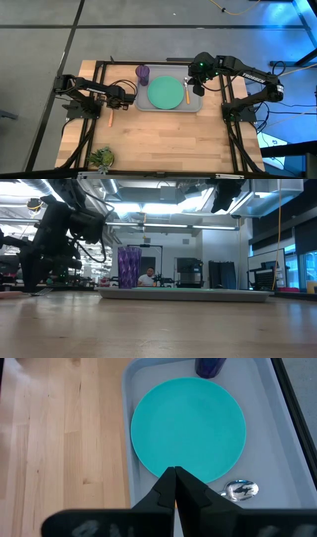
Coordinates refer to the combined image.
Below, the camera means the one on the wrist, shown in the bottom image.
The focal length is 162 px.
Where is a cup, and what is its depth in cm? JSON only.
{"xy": [209, 366], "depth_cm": 35.9}
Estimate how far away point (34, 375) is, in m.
0.444
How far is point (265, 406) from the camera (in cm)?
36.7
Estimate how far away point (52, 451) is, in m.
0.386
